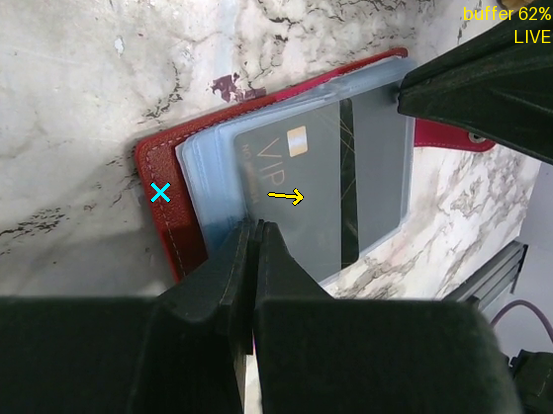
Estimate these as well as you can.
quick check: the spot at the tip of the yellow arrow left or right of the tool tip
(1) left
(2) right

(2)

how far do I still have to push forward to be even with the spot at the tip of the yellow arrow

1.8 cm

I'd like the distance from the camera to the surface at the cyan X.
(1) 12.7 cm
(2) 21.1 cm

(1)

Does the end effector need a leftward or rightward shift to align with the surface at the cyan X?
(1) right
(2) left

(2)

